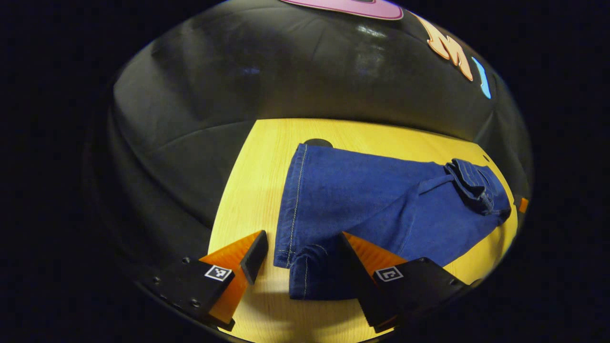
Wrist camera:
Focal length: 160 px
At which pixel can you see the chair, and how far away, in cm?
Chair not visible.
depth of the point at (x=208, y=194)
45.7 cm.
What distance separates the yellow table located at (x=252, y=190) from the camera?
20.4 cm.
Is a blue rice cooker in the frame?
Nope.
